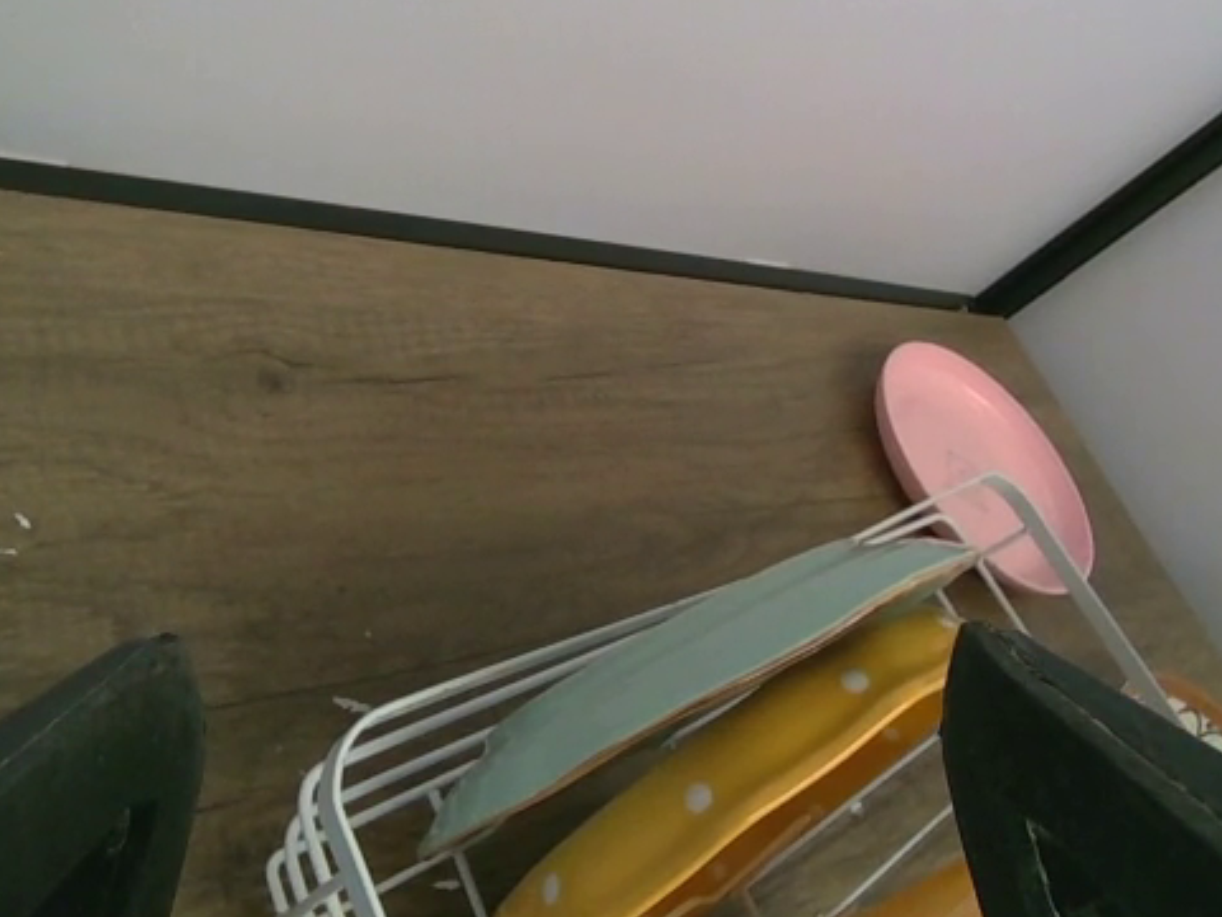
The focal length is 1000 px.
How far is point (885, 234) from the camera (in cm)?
81.0
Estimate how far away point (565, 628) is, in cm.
44.6
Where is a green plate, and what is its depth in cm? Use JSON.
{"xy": [773, 615], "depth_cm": 25.1}
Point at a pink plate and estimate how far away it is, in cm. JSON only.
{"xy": [948, 425], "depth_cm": 72.9}
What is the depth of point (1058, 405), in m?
0.884
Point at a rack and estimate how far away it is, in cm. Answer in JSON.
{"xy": [329, 829], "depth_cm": 23.4}
